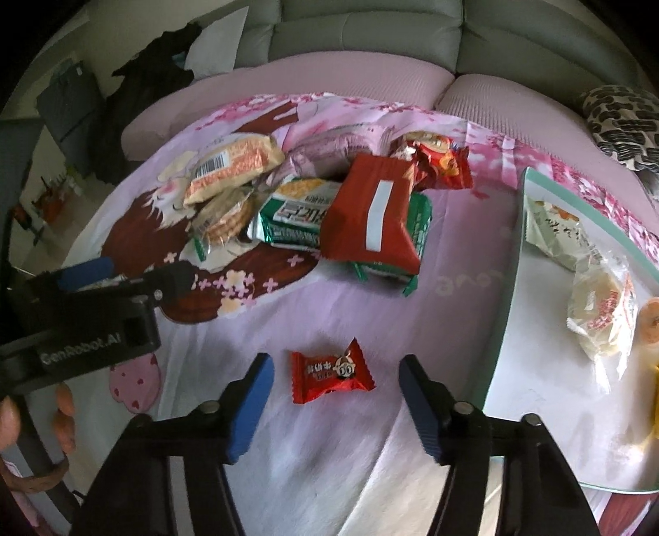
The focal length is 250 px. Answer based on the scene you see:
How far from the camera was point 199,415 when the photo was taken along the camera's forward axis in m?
0.067

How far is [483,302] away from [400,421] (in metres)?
0.089

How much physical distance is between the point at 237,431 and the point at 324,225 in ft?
0.368

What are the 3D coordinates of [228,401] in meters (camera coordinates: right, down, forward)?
(-0.036, 0.037, 0.075)

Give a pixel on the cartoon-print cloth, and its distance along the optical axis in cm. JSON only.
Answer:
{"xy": [288, 318], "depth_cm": 15.4}

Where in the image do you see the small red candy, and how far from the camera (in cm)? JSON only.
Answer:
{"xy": [332, 373], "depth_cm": 12.3}

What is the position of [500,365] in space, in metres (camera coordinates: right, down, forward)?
(0.097, 0.043, 0.120)

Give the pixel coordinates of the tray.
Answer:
[501,355]

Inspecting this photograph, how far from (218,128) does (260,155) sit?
19.6cm

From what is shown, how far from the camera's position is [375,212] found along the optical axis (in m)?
0.125

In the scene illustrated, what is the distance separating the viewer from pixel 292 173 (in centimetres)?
19.7

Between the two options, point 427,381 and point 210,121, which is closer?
point 427,381

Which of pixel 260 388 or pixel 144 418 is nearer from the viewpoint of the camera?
pixel 144 418

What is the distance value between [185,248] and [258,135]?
0.554ft

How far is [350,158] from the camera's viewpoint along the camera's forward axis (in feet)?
0.571

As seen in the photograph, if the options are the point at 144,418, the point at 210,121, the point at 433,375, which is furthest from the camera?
the point at 210,121

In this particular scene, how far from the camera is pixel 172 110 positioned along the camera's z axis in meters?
0.589

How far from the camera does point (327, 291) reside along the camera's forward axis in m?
0.159

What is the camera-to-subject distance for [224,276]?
175 millimetres

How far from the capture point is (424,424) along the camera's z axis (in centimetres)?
7.6
